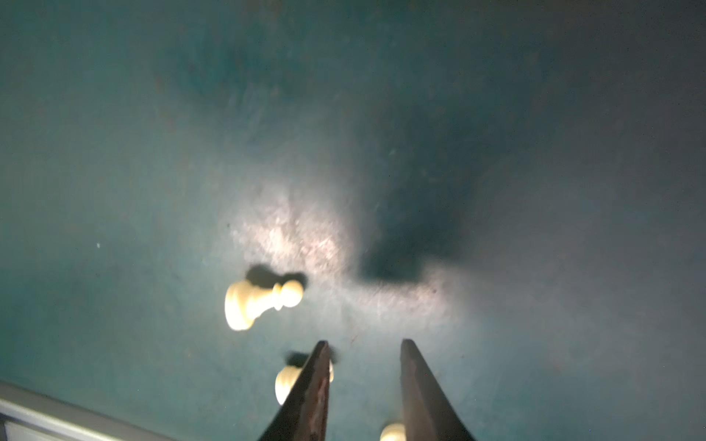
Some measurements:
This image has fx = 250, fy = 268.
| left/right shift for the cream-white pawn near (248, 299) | 0.057 meters to the left |
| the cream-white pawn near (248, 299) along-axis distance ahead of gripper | 0.033 meters |
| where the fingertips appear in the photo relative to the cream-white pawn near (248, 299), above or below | below |
